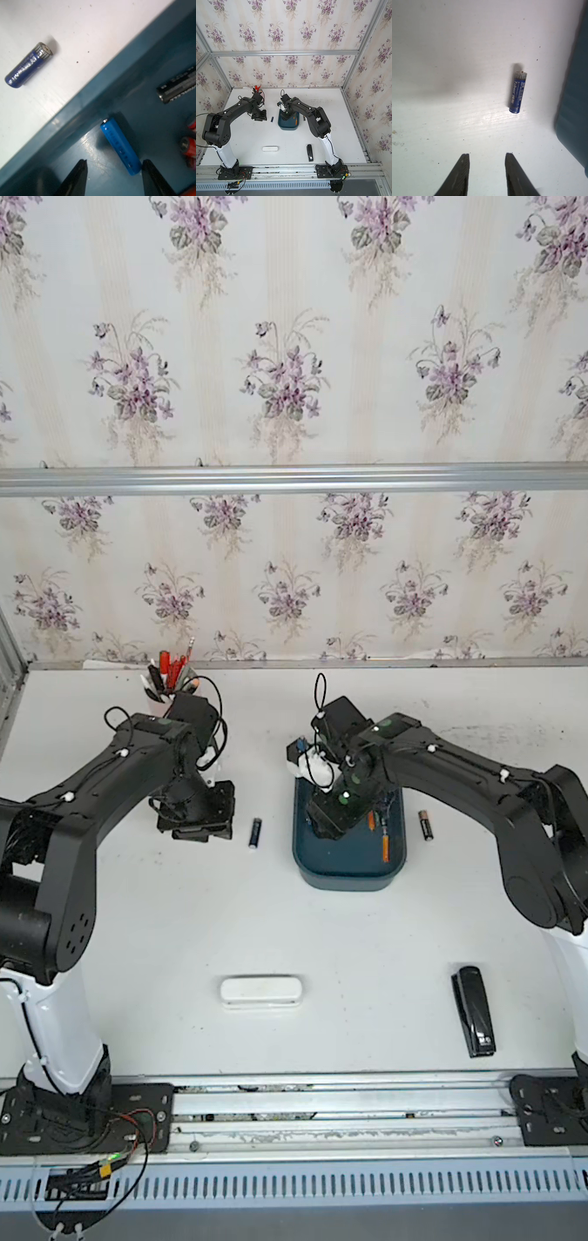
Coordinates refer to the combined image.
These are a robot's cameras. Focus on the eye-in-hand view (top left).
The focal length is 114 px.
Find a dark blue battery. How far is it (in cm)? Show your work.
Location: (28, 65)
Opposite edges: (8, 85), (48, 46)
Size in the image = sqrt((48 - 8)^2 + (85 - 46)^2) = 56 px
Actual size ≈ 4.8 cm
Depth = focal length * actual size / size in the image = 114 * 4.8 / 56 = 9.8 cm
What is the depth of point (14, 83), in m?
0.10
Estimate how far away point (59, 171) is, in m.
0.12
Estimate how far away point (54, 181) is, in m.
0.12
